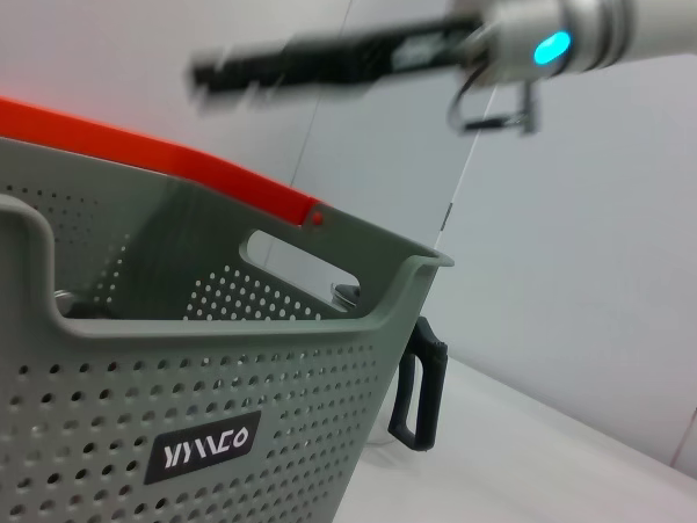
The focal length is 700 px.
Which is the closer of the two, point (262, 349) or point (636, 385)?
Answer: Point (262, 349) is closer to the camera.
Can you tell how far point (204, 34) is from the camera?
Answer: 54.0 cm or so.
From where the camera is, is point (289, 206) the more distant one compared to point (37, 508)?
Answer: yes
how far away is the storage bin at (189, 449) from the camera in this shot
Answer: Somewhere near 28.3 cm.
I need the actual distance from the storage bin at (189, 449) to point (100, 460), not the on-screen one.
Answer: It comes to 4.2 cm.
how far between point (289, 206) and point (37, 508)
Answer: I get 30.3 cm.
